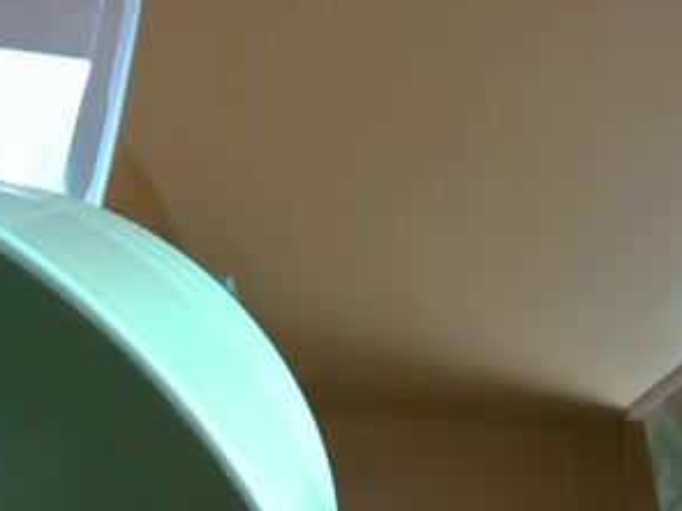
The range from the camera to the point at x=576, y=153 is 68 cm.
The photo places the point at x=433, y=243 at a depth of 82 cm.
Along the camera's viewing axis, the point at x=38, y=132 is 30 cm out.
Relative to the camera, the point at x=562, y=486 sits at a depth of 120 cm.
